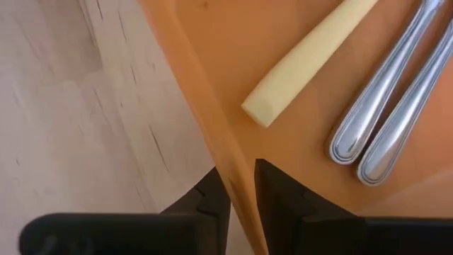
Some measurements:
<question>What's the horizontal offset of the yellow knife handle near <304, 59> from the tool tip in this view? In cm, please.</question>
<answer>Right 2.9 cm.</answer>
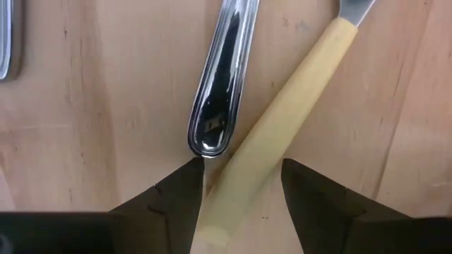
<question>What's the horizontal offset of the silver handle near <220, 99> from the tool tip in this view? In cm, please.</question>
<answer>Left 1.2 cm.</answer>
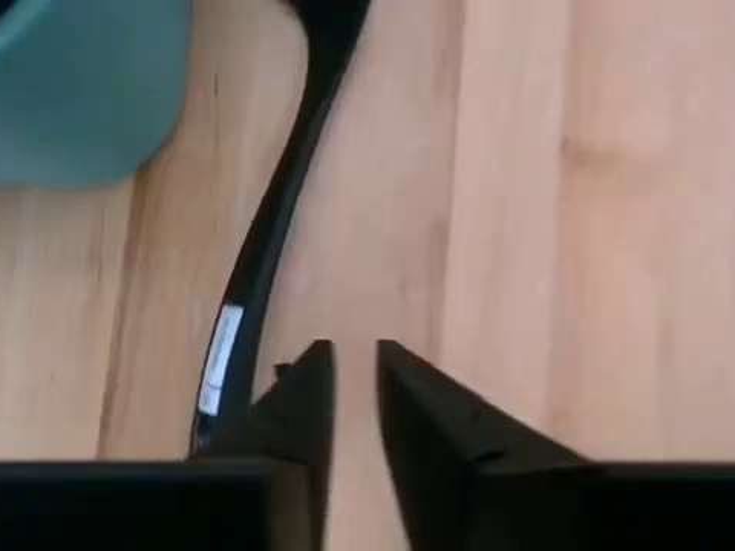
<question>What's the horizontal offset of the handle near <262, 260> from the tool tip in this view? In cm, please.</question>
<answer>Left 3.0 cm.</answer>
